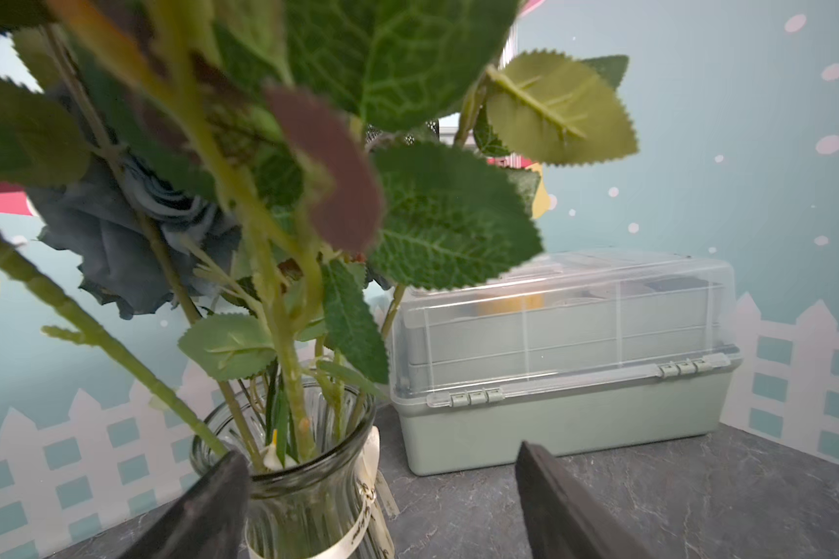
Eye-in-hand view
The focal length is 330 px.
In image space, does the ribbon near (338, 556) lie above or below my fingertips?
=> below
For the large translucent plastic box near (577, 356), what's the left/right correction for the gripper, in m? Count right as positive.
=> 0.225
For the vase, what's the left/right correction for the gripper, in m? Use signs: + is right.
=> -0.033
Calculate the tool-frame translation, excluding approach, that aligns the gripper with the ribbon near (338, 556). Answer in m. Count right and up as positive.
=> -0.022, -0.103
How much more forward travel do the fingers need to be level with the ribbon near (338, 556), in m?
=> 0.029
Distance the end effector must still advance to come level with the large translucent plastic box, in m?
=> 0.238
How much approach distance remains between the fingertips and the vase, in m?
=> 0.030
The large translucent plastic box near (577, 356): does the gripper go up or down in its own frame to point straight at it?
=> down
